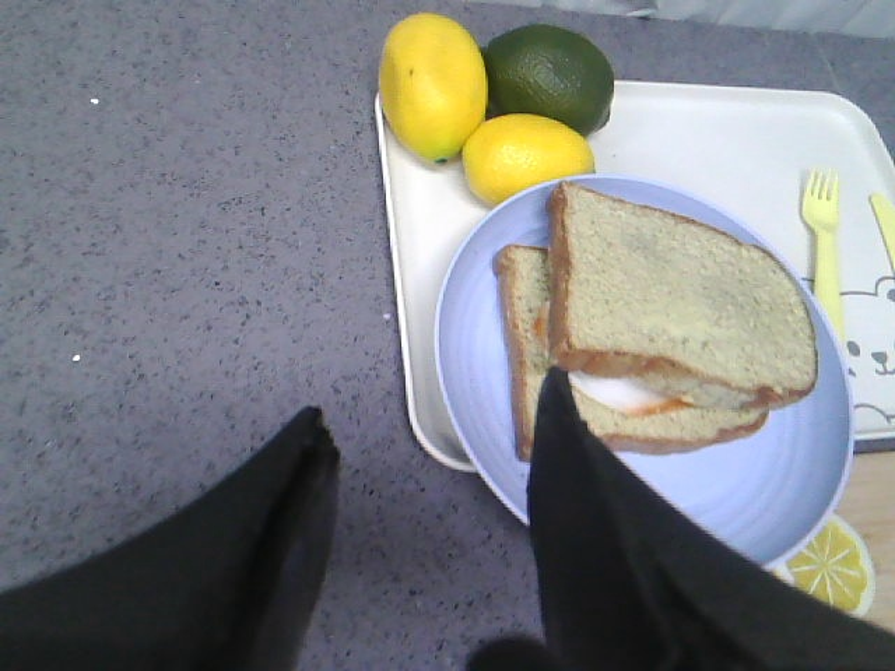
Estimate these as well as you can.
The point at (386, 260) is 0 centimeters above the counter.
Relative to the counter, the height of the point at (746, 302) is 7 centimeters.
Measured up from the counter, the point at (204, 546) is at 25 centimeters.
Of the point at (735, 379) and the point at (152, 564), the point at (152, 564) is higher.
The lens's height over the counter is 34 centimeters.
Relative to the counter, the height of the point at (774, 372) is 7 centimeters.
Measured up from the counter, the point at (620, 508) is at 25 centimeters.
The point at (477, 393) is 2 centimeters above the counter.
